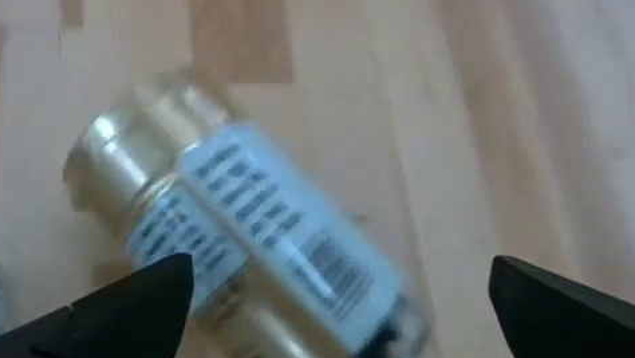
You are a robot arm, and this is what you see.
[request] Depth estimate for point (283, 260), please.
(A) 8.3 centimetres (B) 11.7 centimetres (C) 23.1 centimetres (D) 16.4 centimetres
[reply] B
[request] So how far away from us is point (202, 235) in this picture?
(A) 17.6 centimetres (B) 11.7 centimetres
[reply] B
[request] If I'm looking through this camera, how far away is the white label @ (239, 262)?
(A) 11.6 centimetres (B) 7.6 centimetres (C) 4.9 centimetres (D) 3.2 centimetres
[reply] A
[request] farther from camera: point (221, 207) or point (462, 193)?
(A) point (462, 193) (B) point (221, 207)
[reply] A
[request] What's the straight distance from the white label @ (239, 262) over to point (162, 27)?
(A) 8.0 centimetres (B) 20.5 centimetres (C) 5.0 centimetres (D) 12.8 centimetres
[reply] D
